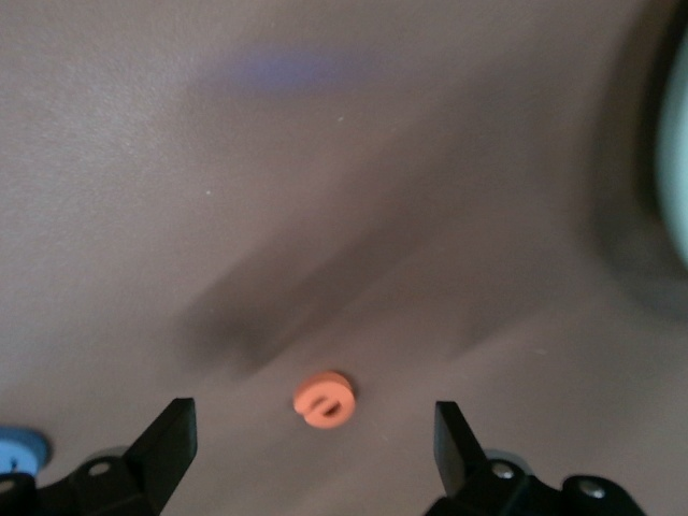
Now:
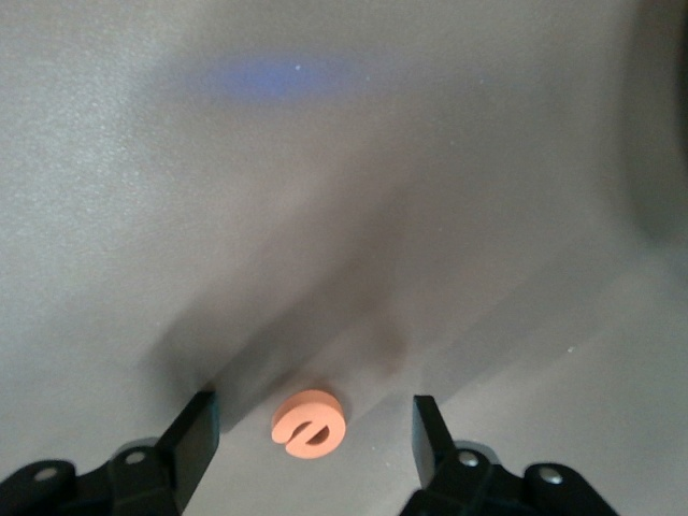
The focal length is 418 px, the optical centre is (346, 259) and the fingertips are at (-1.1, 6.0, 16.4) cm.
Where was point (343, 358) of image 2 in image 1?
[354, 346]
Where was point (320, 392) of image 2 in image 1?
[334, 373]
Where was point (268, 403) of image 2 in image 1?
[291, 379]
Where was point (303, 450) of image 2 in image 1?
[319, 421]
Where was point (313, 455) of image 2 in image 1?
[327, 425]
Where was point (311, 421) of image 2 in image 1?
[326, 397]
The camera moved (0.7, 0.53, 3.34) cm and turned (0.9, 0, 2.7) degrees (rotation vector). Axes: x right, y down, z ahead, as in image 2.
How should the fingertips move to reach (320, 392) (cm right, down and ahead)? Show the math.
Same point in image 1: (334, 373)
Lens distortion: small
Without the rotation = (334, 373) rotated by (-0.9, 0, -2.7) degrees = (340, 381)
Parallax in x = 340 - 320 = 20 px
Pixels from centre = 340 - 346 = -6 px
Depth = (focal length * move right - pixels from centre * move ahead) / parallax = (418 * 0.7 - (-6) * 3.34) / 20 = (292.6 - (-20.04)) / 20 = 312.64 / 20 = 15.6 cm
Right of the camera = (x - centre x) * depth / focal length = (320 - 346) * 15.6 / 418 = -1.0 cm
Down from the camera = (y - centre y) * depth / focal length = (392 - 259) * 15.6 / 418 = 5.0 cm
Offset = (right, down, depth) - fingertips = (-1.0, 5.0, 15.6) - (-1.1, 6.0, 16.4) = (0.1, -1.0, -0.8) cm
Between the fingers? maybe
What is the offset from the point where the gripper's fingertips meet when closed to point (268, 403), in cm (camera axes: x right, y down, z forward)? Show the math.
Same point in image 1: (291, 379)
Lens distortion: small
Without the rotation = (291, 379) rotated by (-0.9, 0, -2.7) degrees = (297, 389)
Parallax in x = 297 - 268 = 29 px
Pixels from centre = 297 - 346 = -49 px
Depth = (focal length * move right - pixels from centre * move ahead) / parallax = (418 * 0.7 - (-49) * 3.34) / 29 = (292.6 - (-163.66)) / 29 = 456.26 / 29 = 15.7 cm
Right of the camera = (x - centre x) * depth / focal length = (268 - 346) * 15.7 / 418 = -2.9 cm
Down from the camera = (y - centre y) * depth / focal length = (403 - 259) * 15.7 / 418 = 5.4 cm
Offset = (right, down, depth) - fingertips = (-2.9, 5.4, 15.7) - (-1.1, 6.0, 16.4) = (-1.8, -0.6, -0.7) cm
Between the fingers? yes
